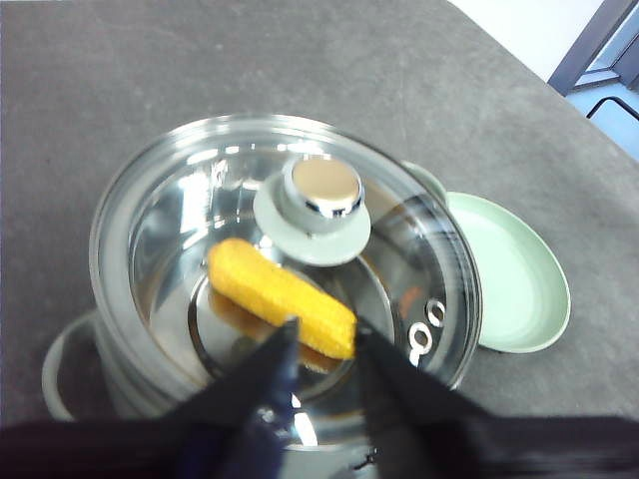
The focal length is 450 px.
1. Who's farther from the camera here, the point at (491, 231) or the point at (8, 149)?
point at (491, 231)
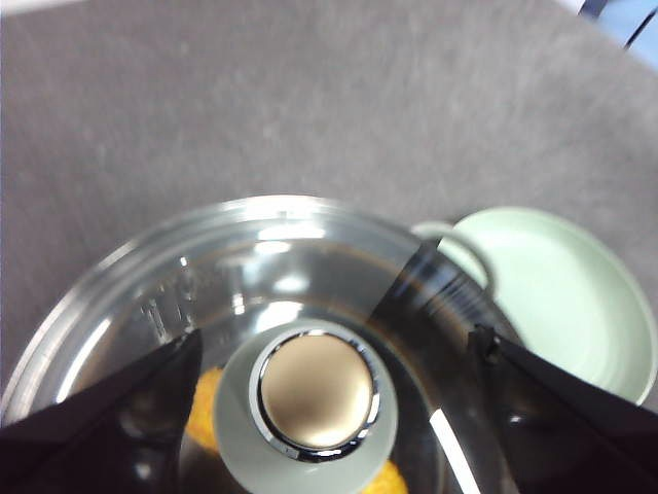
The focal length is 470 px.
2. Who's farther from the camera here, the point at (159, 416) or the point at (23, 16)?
point at (23, 16)
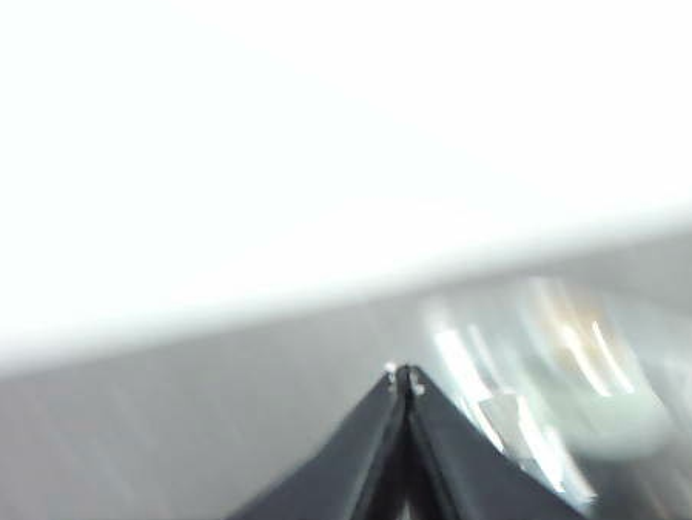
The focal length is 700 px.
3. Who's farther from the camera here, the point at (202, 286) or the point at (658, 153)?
point at (658, 153)
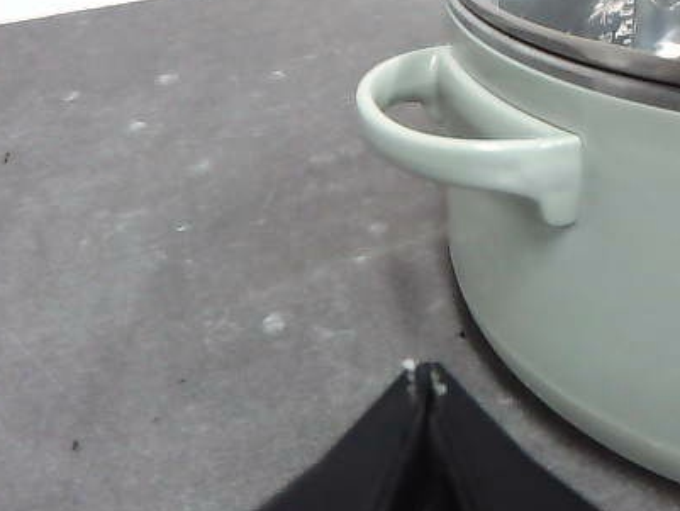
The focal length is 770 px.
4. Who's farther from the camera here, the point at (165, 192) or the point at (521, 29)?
point at (165, 192)
